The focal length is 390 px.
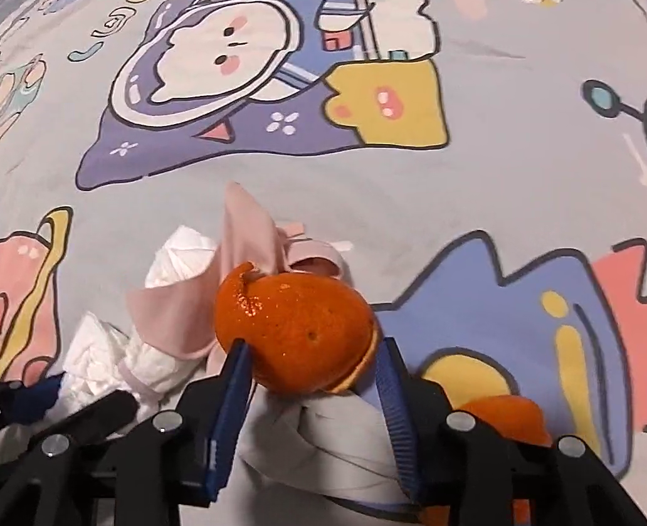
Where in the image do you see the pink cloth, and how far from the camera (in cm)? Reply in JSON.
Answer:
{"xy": [189, 306], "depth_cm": 14.6}

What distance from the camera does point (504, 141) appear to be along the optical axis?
184 mm

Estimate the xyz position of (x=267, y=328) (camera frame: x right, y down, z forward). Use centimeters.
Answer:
(-1.9, 2.2, 12.8)

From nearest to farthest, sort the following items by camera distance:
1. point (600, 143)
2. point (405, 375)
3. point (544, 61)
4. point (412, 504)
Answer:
point (405, 375) < point (412, 504) < point (600, 143) < point (544, 61)

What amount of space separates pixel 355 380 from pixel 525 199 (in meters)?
0.119

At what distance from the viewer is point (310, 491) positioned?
135 mm

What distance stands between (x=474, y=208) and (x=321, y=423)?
0.120 metres

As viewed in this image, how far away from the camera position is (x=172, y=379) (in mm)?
149

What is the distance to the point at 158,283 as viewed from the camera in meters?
0.176

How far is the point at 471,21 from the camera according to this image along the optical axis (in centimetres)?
22.3

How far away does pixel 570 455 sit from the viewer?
0.063 metres

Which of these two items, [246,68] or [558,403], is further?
[246,68]

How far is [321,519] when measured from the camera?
13.0 cm

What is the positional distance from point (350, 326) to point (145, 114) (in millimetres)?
216

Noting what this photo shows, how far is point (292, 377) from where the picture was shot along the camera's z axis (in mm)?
132

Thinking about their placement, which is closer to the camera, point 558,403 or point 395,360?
point 395,360

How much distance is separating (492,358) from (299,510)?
0.101 meters

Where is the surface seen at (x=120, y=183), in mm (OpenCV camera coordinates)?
(-129, -50, 218)
